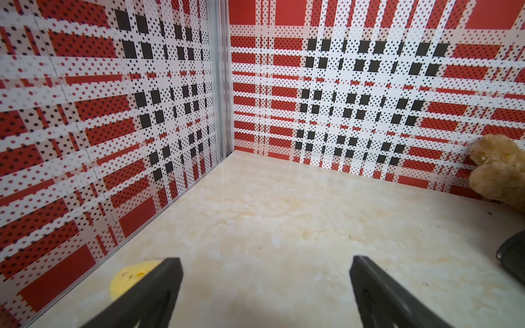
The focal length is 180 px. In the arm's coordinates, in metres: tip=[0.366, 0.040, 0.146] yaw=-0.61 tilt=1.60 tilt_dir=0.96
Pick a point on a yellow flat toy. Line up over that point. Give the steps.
Yellow flat toy: pixel (127, 279)
Where the gripper would land: below the picture
Offset right in the picture ≈ -0.143 m
Offset up in the picture ≈ 0.066 m
Picture right, in the arm's axes = (cos(yaw), sin(yaw)) = (cos(-0.61), sin(-0.61)) = (0.820, -0.573)
Picture up, in the arm's axes = (-sin(yaw), cos(yaw)) = (0.573, 0.820)
Move = offset right * picture right + offset up * picture up = -0.143 * (0.820, -0.573) + 0.066 * (0.573, 0.820) = (-0.079, 0.136) m
New position = tip + move = (0.366, 0.040) + (-0.079, 0.136) = (0.287, 0.176) m
Distance to move = sqrt((-0.079)^2 + 0.136^2) = 0.157 m
Lined up before the move (within 0.02 m)? 0.157 >= 0.02, so no
